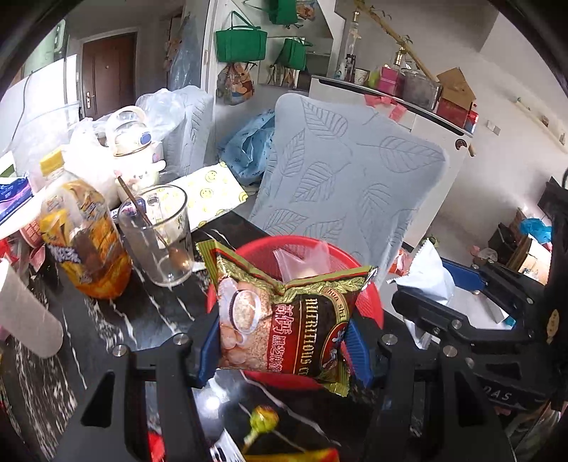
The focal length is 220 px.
> Could you estimate how far the surface at (119, 126) is from the camera?
1) 51.9 cm
2) 26.4 cm
2
> Tell me how far into the scene the surface at (296, 244) sits, measured from the camera.
1) 49.6 cm
2) 27.1 cm
3) 8.1 cm
4) 14.8 cm
2
> Straight-line distance, the surface at (227, 159) to the surface at (296, 244)?
1) 274.3 cm
2) 142.8 cm
3) 38.7 cm
4) 74.3 cm
2
> How far does the camera sit from the surface at (239, 315)?
1) 12.6 cm
2) 8.5 cm
3) 27.7 cm
4) 18.7 cm
2
> I want to know how far the surface at (412, 124) is from the surface at (215, 152).
1) 162.2 cm
2) 284.1 cm
1
> For this image, determine the depth of the surface at (227, 159).
1) 149.3 cm
2) 695.8 cm
3) 1502.1 cm
4) 322.3 cm
1
> Looking at this photo, what's the depth of the surface at (138, 254)?
1) 20.9 cm
2) 11.2 cm
1
